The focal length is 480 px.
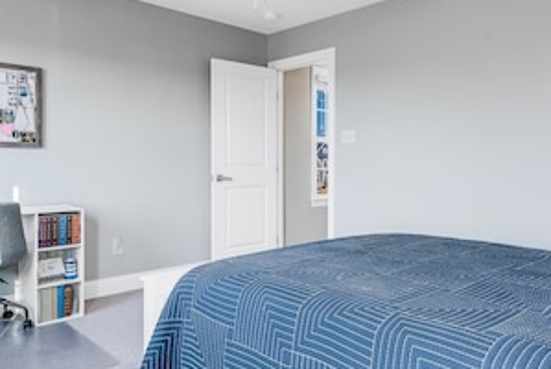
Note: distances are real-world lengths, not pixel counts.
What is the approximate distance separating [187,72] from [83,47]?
88 cm

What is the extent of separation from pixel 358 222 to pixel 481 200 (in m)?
1.16

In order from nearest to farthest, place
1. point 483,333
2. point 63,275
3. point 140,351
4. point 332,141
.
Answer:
point 483,333, point 140,351, point 63,275, point 332,141

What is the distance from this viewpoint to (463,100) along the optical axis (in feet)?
11.0

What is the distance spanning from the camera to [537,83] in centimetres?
293

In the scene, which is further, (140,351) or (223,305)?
(140,351)

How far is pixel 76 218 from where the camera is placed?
3555mm

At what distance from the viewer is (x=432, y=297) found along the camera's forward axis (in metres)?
1.50

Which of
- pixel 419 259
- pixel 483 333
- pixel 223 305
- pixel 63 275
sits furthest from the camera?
pixel 63 275

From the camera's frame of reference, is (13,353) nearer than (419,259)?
No

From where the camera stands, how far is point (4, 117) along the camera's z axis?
3534 millimetres

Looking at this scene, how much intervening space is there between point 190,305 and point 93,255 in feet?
7.69

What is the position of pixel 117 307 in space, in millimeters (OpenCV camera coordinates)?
(-1145, 902, 3743)

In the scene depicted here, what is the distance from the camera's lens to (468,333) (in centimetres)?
119

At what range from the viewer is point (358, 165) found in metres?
4.10

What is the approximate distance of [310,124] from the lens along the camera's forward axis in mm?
5400

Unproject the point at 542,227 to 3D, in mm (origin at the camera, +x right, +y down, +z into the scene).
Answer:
(1723, 275, 2931)

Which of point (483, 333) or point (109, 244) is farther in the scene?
point (109, 244)

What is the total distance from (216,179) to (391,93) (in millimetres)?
1767

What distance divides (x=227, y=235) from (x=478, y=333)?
353 cm

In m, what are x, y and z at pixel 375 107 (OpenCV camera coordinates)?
(0.86, -0.64, 3.94)

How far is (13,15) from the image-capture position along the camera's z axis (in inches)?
139

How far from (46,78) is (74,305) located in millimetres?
1655
